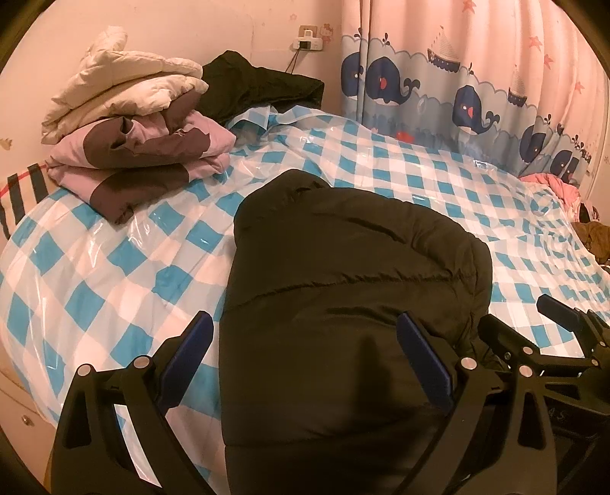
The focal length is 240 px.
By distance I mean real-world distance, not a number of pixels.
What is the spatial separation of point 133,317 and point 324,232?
257 millimetres

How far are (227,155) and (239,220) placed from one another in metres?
0.283

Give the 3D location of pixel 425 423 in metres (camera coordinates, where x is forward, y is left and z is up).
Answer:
(0.090, -0.067, -0.093)

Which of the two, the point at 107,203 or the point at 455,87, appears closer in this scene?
the point at 107,203

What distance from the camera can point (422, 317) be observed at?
0.152 meters

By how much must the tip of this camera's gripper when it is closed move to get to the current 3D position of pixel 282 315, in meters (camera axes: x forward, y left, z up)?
(0.028, 0.013, -0.009)

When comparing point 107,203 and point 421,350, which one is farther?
point 107,203

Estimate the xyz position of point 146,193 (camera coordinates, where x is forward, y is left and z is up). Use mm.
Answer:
(333, 266, 100)

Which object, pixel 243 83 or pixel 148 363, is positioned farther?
pixel 243 83

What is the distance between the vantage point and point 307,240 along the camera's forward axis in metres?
0.210

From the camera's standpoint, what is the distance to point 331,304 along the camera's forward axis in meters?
0.156

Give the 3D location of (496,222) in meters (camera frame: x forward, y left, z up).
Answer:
(0.580, -0.636, 0.097)

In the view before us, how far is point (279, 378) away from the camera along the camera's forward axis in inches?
4.97

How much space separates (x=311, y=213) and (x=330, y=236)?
4.1 cm

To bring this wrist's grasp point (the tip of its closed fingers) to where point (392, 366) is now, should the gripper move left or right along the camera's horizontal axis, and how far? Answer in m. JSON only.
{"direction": "right", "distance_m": 0.054}

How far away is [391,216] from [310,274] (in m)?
0.112

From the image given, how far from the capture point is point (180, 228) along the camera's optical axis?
384 millimetres

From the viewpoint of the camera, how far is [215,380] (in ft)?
0.722

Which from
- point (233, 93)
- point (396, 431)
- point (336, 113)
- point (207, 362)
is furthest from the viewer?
point (336, 113)

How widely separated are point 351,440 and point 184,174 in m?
0.474

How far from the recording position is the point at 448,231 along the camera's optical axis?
208 mm

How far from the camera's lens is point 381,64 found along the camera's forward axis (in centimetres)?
73.4

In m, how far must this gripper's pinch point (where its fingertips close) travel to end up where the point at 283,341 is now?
0.028

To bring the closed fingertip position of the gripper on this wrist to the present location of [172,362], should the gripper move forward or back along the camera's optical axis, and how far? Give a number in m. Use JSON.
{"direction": "back", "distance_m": 0.061}

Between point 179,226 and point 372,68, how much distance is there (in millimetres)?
964

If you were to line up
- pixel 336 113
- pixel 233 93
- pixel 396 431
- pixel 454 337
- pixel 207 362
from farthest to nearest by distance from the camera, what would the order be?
pixel 336 113
pixel 233 93
pixel 207 362
pixel 454 337
pixel 396 431

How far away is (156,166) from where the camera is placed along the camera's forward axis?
339 millimetres
